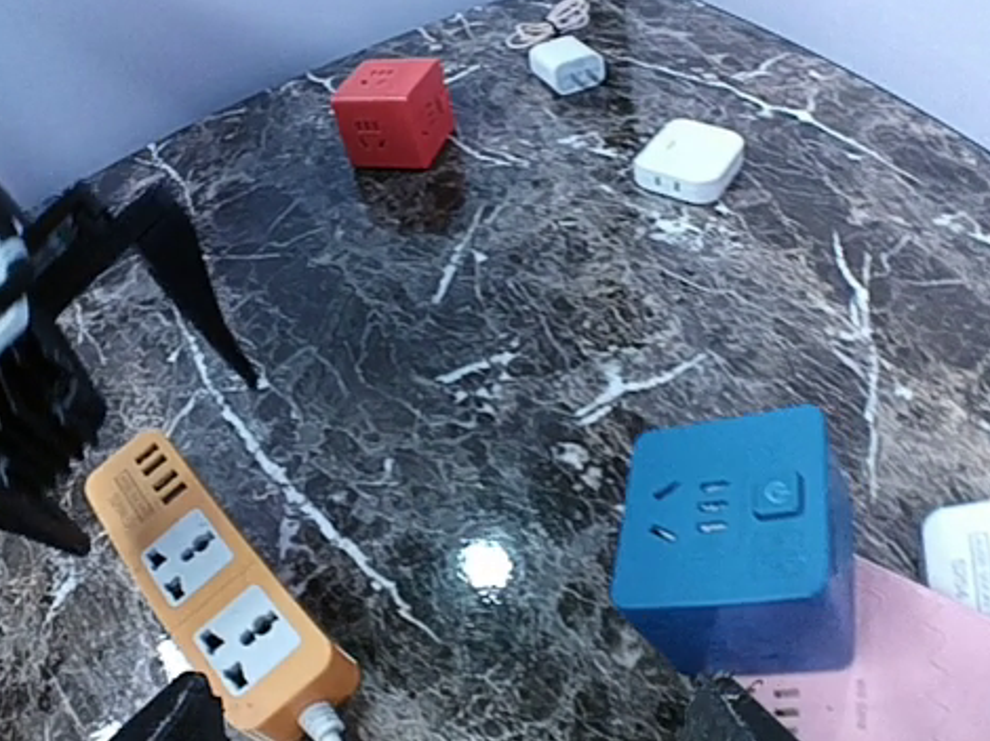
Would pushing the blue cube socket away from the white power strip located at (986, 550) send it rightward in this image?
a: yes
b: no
b
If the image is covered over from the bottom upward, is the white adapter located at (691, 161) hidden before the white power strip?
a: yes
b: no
b
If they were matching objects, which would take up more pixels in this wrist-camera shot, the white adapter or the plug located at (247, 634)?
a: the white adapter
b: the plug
b
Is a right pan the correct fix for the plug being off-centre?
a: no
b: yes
a
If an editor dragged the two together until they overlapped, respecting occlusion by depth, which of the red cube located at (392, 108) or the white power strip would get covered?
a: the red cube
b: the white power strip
a
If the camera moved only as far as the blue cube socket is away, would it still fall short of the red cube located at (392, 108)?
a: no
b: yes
b
